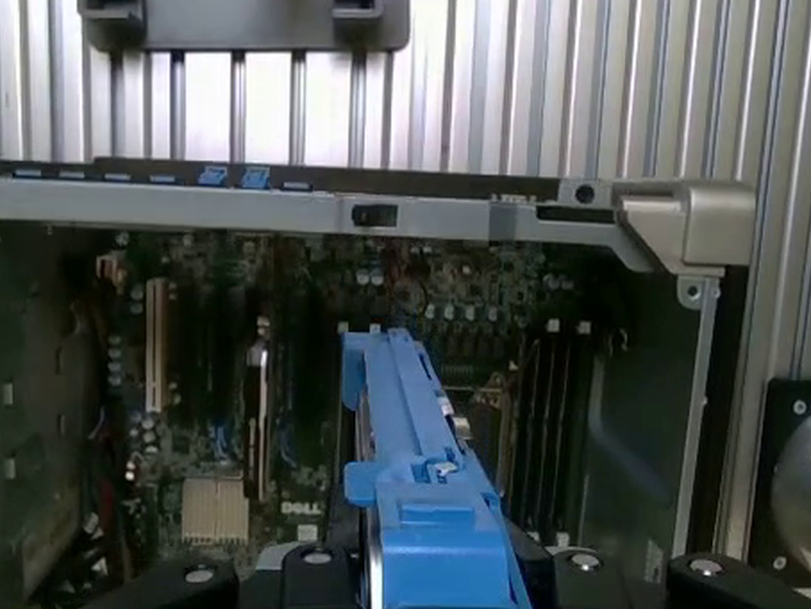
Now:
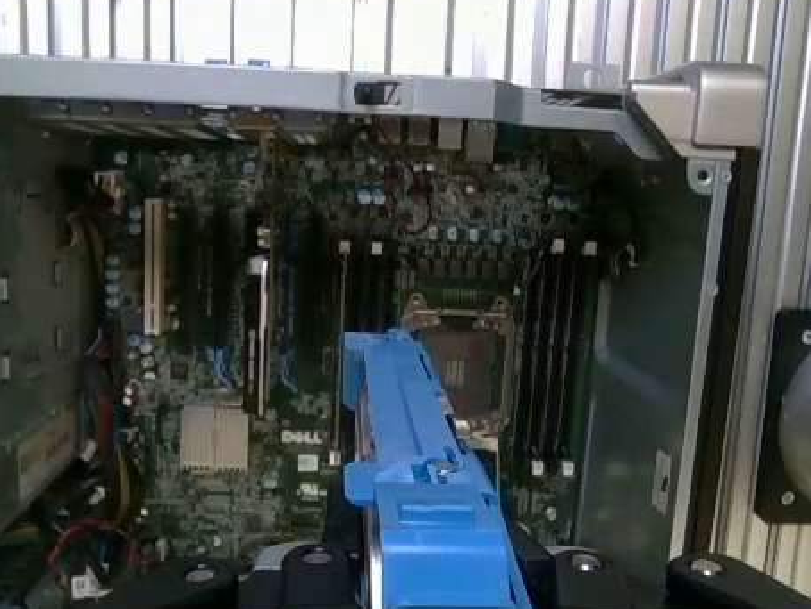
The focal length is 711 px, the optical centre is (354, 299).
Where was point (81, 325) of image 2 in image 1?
[84, 406]
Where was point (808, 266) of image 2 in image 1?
[800, 336]
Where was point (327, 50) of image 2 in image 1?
[326, 130]
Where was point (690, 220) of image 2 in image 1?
[680, 323]
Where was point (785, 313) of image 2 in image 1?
[776, 383]
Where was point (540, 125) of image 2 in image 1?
[533, 239]
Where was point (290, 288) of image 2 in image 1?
[289, 366]
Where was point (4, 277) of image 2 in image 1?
[9, 382]
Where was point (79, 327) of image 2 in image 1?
[82, 408]
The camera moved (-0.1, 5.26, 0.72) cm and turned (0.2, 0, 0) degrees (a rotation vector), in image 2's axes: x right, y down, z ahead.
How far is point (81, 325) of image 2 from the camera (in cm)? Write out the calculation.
Match in image 1: (84, 406)
Lens distortion: small
Corrected for the turn = (84, 406) rotated by (-0.2, 0, 0) degrees = (84, 409)
Shift in y = 409 − 325 = 84 px
Pixels from centre = 409 − 299 = 110 px
Depth = (focal length × move down − pixels from centre × move ahead) ÷ shift = (711 × 5.26 − 110 × 0.72) ÷ 84 = (3739.86 − 79.2) ÷ 84 = 3660.66 ÷ 84 = 43.6 cm
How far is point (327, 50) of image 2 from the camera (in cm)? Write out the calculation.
Match in image 1: (326, 130)
Lens distortion: small
Corrected for the turn = (326, 130) rotated by (-0.2, 0, 0) degrees = (326, 133)
Shift in y = 133 − 50 = 83 px
Pixels from centre = 133 − 299 = -166 px
Depth = (focal length × move down − pixels from centre × move ahead) ÷ shift = (711 × 5.26 − (-166) × 0.72) ÷ 83 = (3739.86 − (-119.52)) ÷ 83 = 3859.38 ÷ 83 = 46.5 cm
